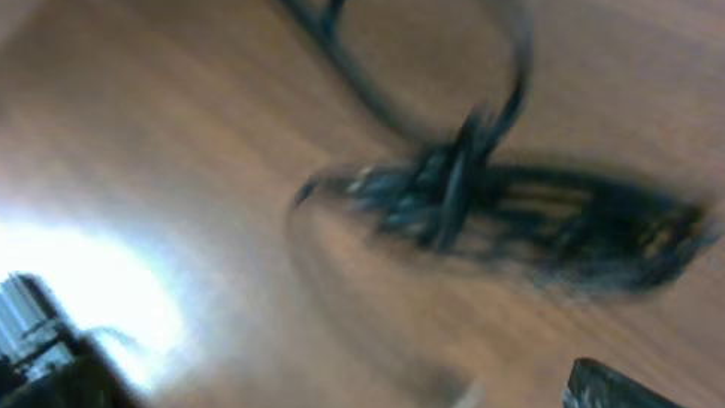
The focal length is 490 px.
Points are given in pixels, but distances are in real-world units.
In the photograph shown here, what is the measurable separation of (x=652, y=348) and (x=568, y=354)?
5.8 centimetres

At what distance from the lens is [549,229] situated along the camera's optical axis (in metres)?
0.410

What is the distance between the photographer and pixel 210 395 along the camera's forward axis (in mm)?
432

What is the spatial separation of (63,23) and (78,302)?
430mm

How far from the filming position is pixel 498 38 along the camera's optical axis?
491mm

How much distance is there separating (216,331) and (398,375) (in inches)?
6.99

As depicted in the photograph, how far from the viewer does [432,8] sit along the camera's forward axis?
52.4 centimetres

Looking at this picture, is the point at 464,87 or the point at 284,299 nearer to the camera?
the point at 284,299

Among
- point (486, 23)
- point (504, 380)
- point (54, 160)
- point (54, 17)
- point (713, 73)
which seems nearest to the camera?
point (504, 380)

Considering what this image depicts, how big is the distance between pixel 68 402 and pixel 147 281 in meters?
0.449

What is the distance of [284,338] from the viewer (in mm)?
434

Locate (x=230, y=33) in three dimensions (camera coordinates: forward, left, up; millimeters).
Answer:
(585, 162, 209)

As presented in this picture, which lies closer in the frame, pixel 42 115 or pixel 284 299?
pixel 284 299

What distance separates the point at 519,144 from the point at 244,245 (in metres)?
0.278

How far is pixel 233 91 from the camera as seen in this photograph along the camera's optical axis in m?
0.552

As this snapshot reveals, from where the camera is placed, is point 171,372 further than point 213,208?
No

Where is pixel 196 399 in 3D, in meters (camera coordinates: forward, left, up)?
(0.434, 0.152, -0.179)

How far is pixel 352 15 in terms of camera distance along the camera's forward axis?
54.8 cm

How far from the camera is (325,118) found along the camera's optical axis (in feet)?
1.665

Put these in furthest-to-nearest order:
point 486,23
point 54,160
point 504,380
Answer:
1. point 54,160
2. point 486,23
3. point 504,380

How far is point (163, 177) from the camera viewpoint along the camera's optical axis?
0.533 metres

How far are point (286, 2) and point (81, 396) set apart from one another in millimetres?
573

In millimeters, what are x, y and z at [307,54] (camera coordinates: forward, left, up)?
(544, 63, 169)
